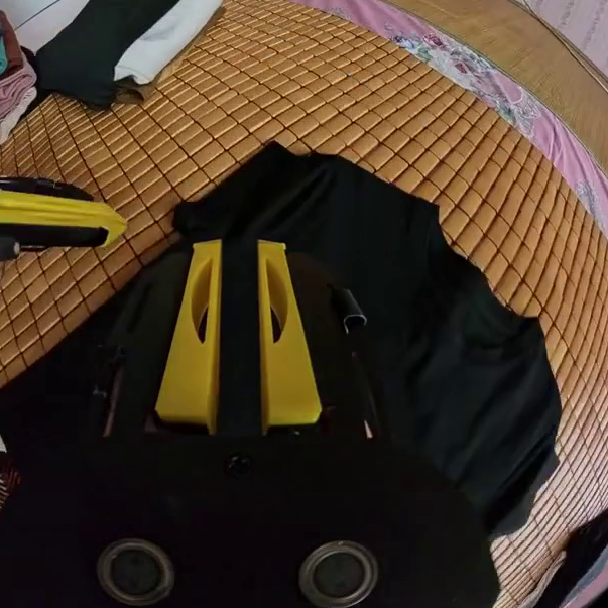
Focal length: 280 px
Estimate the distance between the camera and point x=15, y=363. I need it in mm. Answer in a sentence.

The distance from the camera to point x=15, y=363 comes out to 229 mm.

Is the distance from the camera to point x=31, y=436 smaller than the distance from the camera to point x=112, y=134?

yes

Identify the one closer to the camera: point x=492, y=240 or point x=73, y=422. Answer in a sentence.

The nearer to the camera, of point x=492, y=240 and point x=73, y=422, is point x=73, y=422.

